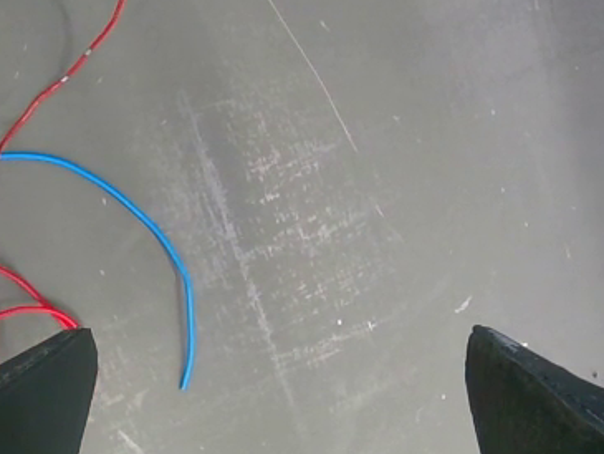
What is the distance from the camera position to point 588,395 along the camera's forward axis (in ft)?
0.331

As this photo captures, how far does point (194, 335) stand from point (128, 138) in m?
0.085

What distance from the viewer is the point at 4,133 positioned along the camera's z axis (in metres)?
0.232

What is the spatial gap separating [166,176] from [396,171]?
4.21 inches

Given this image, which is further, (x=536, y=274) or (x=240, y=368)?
(x=536, y=274)

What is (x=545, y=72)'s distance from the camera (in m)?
0.333

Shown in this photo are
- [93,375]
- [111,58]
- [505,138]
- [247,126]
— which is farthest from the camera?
[505,138]

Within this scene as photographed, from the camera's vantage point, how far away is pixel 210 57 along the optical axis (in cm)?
26.2

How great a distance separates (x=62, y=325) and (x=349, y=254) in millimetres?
128

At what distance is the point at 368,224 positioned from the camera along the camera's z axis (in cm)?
29.8

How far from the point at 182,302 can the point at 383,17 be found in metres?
0.153

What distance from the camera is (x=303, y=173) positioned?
0.928 feet

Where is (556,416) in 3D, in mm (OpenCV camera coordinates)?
(39, 29, 99)

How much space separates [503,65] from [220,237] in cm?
16.4

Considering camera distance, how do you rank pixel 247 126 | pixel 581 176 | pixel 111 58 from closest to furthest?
pixel 111 58 < pixel 247 126 < pixel 581 176

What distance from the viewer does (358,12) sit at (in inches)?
11.33

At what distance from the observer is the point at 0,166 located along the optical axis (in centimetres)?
23.2

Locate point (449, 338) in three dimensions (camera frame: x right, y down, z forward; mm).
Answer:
(73, 55, 321)

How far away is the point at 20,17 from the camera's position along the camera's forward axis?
232 millimetres

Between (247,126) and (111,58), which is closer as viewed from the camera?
(111,58)

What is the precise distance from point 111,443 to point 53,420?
5.87 inches

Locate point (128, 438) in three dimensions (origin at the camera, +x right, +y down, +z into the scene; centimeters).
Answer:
(-7.2, 8.7, 25.9)

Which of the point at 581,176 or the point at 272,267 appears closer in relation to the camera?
the point at 272,267
